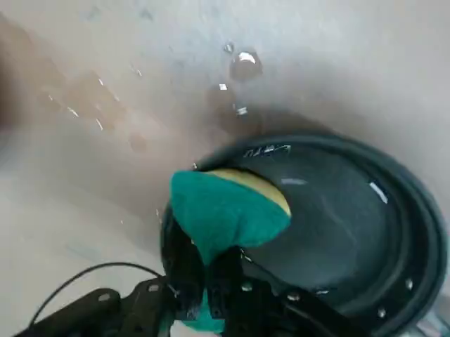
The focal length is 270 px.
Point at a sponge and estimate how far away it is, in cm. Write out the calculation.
Position in the image: (226, 211)
Edge pixels: (215, 170), (245, 246)
Apparent size = sqrt((245 - 215)^2 + (246 - 170)^2) = 82 px
Real size ≈ 4.3 cm
Distance = focal length * real size / apparent size = 270 * 4.3 / 82 = 14.2 cm
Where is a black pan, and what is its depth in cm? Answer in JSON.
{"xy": [337, 225], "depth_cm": 17.2}
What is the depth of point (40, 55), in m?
0.172
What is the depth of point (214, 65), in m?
0.155
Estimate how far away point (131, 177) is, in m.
0.192
